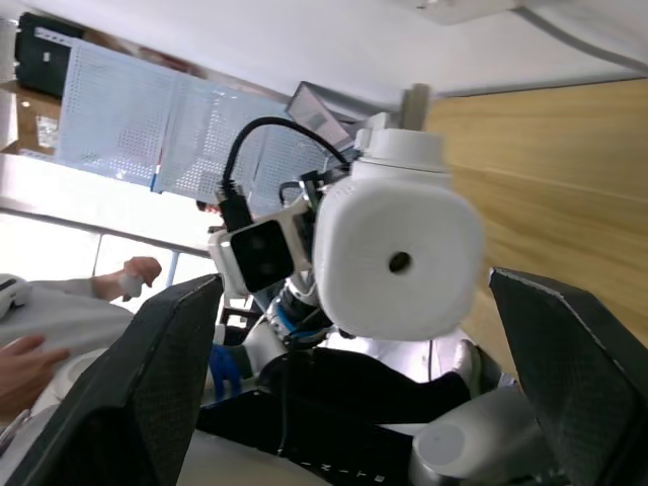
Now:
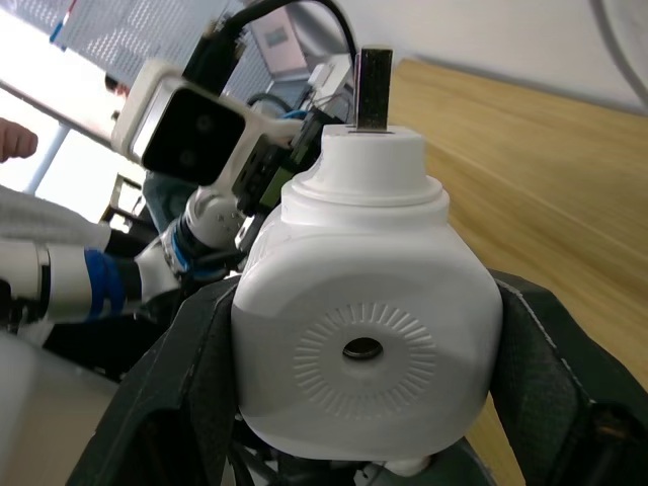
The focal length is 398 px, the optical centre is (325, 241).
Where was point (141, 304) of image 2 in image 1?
[254, 379]
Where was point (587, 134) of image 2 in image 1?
[599, 111]
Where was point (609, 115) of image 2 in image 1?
[613, 88]
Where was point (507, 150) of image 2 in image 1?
[534, 150]
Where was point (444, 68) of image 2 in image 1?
[460, 97]
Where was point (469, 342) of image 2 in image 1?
moved
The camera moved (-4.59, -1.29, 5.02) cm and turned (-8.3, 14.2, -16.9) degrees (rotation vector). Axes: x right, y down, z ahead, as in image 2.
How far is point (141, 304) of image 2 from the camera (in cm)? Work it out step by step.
Match in image 1: (254, 379)
Lens distortion: small
Without the rotation = (254, 379) rotated by (8.3, -14.2, 16.9) degrees = (119, 284)
Disparity in x = 119 - 141 = -22 px
Pixels from centre = 119 - 325 = -206 px
Depth = (focal length · move right - pixels from centre · move ahead) / disparity = (398 · (-4.59) - (-206) · 5.02) / (-22) = (-1826.82 - (-1034.12)) / (-22) = -792.7 / (-22) = 36.0 cm
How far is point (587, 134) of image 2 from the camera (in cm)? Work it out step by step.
Match in image 1: (599, 111)
Lens distortion: small
Without the rotation = (599, 111) rotated by (8.3, -14.2, 16.9) degrees = (511, 133)
Disparity in x = 511 - 587 = -76 px
Pixels from centre = 511 - 325 = 186 px
Depth = (focal length · move right - pixels from centre · move ahead) / disparity = (398 · (-4.59) - 186 · 5.02) / (-76) = (-1826.82 - 933.72) / (-76) = -2760.54 / (-76) = 36.3 cm
